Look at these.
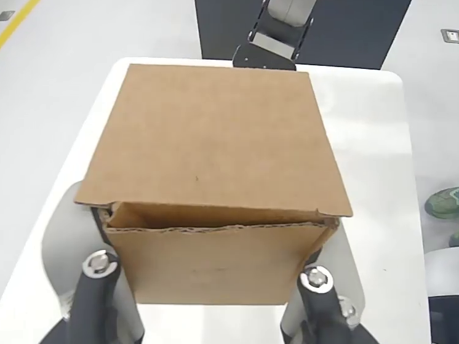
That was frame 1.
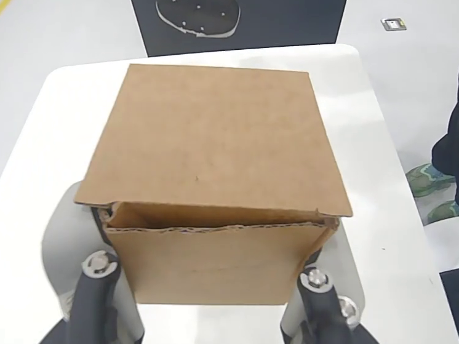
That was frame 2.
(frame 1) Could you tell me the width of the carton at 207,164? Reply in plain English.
Something like 0.082 m.
